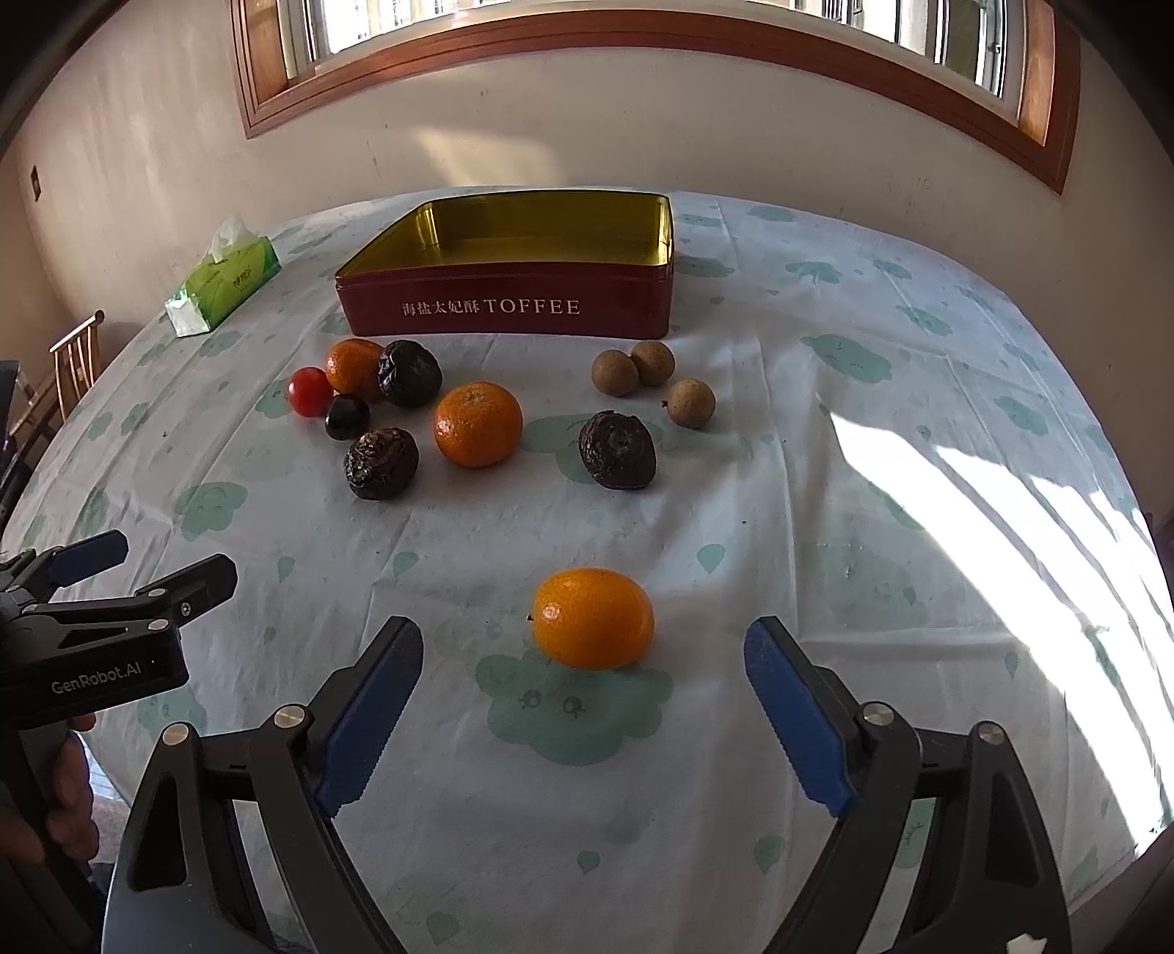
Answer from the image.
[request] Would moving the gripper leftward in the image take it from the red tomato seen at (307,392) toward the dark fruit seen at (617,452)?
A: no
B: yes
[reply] A
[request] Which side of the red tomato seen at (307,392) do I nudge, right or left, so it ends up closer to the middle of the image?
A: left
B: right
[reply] A
